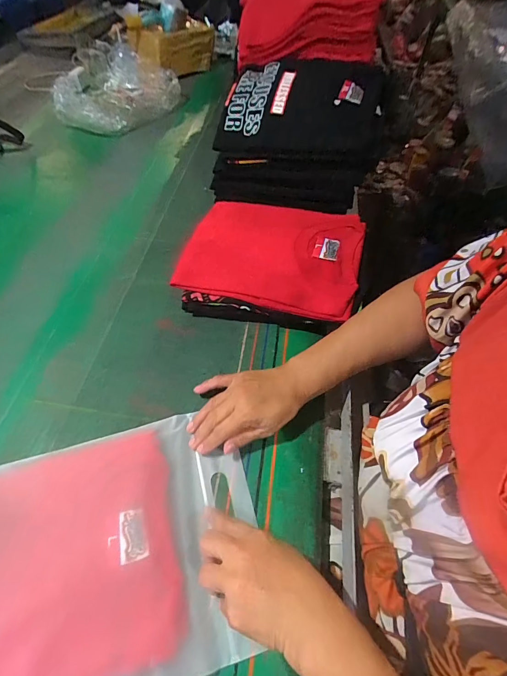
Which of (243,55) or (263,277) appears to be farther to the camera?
(243,55)

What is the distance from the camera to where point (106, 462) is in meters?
0.398

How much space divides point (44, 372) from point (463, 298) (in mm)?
527

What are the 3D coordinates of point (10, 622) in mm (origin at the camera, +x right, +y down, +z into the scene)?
(-228, 267, 316)

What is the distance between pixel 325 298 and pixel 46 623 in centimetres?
47.3

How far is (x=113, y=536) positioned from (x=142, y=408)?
15.1 cm

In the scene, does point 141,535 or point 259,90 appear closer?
point 141,535

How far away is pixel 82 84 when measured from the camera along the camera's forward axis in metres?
1.055

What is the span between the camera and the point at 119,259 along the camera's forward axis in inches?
23.88

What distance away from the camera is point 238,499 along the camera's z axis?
39.1 centimetres

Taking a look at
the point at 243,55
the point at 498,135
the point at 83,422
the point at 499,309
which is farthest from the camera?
the point at 498,135

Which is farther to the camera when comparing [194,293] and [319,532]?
[194,293]

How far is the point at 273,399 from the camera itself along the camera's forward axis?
0.394 m

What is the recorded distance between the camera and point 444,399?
10.67 inches

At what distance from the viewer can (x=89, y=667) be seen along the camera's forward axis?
0.299 m

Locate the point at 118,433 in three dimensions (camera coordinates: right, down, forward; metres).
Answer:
(-0.169, 0.119, 0.423)

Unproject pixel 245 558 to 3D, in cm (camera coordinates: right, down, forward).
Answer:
(-0.7, 19.2, 29.4)

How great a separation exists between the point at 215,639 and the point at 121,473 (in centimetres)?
18.7

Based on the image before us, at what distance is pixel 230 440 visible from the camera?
0.399 metres

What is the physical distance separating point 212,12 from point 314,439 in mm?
1800

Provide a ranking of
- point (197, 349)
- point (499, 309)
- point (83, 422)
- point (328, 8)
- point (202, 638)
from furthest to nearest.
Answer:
point (328, 8), point (197, 349), point (83, 422), point (202, 638), point (499, 309)

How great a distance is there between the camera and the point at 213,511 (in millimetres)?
376

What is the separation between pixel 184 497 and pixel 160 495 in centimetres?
2.7
